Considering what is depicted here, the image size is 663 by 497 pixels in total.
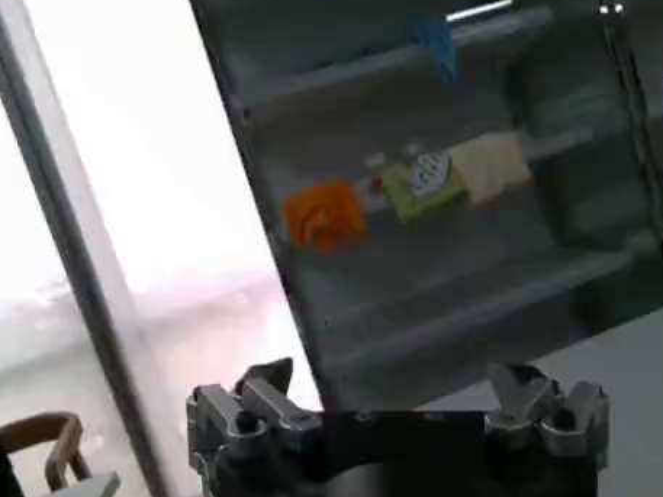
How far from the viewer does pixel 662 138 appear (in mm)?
1672

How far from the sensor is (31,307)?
5.652 ft

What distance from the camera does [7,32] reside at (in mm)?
1668

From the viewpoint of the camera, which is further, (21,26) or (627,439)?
(21,26)

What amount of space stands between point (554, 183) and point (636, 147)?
0.385 meters

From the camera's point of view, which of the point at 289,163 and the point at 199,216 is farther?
the point at 199,216

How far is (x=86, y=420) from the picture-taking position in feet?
5.737

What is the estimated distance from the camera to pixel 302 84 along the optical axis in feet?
3.907

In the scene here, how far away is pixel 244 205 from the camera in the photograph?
1.721 meters

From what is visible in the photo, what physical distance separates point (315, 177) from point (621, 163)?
89.3 centimetres

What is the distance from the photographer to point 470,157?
1.211m

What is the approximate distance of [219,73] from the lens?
1.549 m

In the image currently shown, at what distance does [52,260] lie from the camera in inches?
67.66

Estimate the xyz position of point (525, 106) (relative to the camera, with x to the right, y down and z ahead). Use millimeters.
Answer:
(643, -470, 1540)

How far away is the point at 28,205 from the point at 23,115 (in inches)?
11.94

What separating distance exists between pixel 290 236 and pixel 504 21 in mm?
815

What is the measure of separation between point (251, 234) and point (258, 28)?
681 mm

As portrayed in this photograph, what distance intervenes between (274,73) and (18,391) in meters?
1.418

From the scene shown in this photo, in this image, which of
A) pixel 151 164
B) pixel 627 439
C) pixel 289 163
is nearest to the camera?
pixel 627 439

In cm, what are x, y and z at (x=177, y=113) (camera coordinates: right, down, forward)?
(-53.2, -47.0, 169.9)

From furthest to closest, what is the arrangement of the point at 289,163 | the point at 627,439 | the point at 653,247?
the point at 289,163 → the point at 653,247 → the point at 627,439

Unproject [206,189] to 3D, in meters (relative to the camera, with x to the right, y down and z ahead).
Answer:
(-0.436, -0.209, 1.716)

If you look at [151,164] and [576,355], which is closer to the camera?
[576,355]
